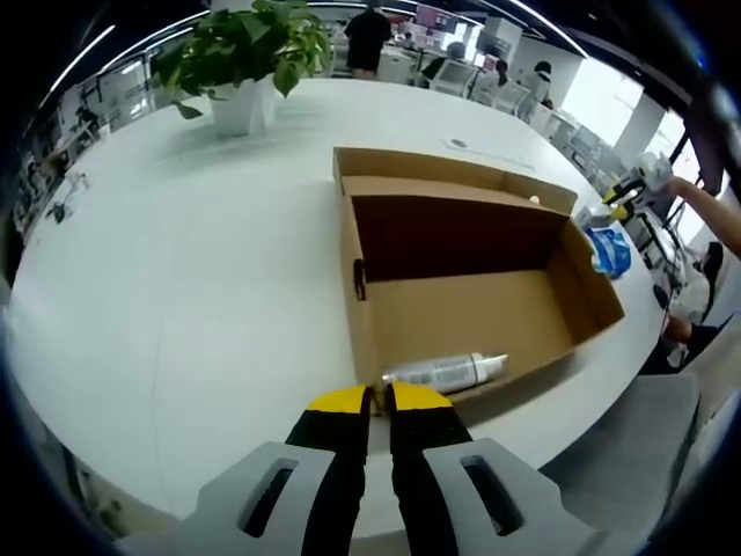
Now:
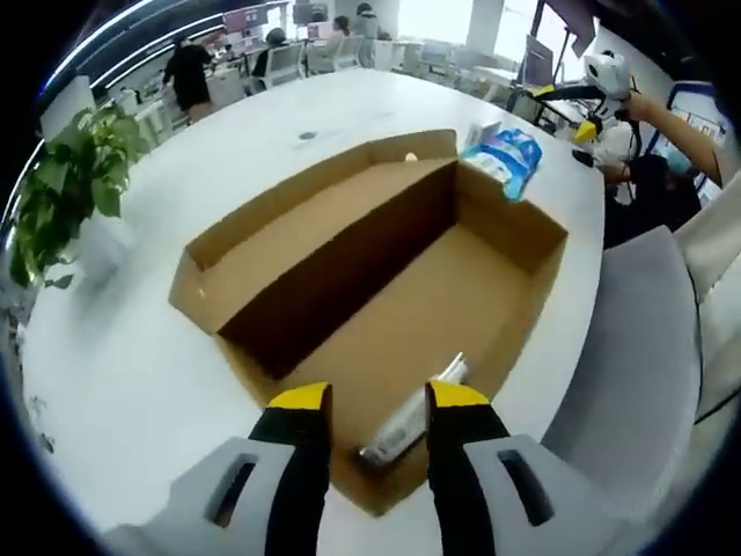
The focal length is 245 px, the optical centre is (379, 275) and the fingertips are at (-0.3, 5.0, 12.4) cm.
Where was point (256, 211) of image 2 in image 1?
[403, 162]
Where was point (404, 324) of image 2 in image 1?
[470, 308]
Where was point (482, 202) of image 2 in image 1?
[571, 257]
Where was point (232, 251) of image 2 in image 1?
[372, 177]
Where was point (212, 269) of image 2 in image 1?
[351, 177]
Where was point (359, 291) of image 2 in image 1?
[450, 263]
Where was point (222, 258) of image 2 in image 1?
[362, 176]
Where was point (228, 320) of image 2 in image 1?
[362, 195]
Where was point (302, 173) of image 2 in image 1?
[449, 160]
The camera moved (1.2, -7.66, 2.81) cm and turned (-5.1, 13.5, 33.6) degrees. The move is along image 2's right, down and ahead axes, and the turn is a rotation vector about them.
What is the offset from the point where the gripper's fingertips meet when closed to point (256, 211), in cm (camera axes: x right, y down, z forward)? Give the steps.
In image 1: (403, 162)
Lens distortion: large, but it mostly cancels out here
Corrected for the turn = (403, 162) rotated by (5.1, -13.5, -33.6) degrees = (269, 154)
Parallax in y = 154 - 211 = -57 px
Pixels from centre = 154 - 275 = -121 px
Depth = (focal length * move down - pixels from centre * move ahead) / parallax = (245 * (-7.66) - (-121) * 2.81) / (-57) = (-1876.7 - (-340.01)) / (-57) = -1536.69 / (-57) = 27.0 cm
Right of the camera ~ -15.3 cm
Down from the camera ~ -8.0 cm
From the fingertips = (right, down, depth) - fingertips = (-15.3, -8.0, 27.0) - (-0.3, 5.0, 12.4) = (-15.0, -13.0, 14.6) cm
Would closing now pinch that exact spot? no
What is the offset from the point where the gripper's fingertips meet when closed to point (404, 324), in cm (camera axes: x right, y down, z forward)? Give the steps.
In image 1: (470, 308)
Lens distortion: small
Corrected for the turn = (470, 308) rotated by (5.1, -13.5, -33.6) degrees = (408, 249)
Parallax in y = 249 - 324 = -75 px
Pixels from centre = 249 - 275 = -26 px
Depth = (focal length * move down - pixels from centre * move ahead) / parallax = (245 * (-7.66) - (-26) * 2.81) / (-75) = (-1876.7 - (-73.06)) / (-75) = -1803.64 / (-75) = 24.0 cm
Right of the camera = (x - centre x) * depth / focal length = (404 - 379) * 24.0 / 245 = 2.4 cm
Down from the camera = (y - centre y) * depth / focal length = (324 - 275) * 24.0 / 245 = 4.8 cm
From the fingertips = (right, down, depth) - fingertips = (2.4, 4.8, 24.0) - (-0.3, 5.0, 12.4) = (2.7, -0.2, 11.6) cm
Would closing now pinch that exact spot? no
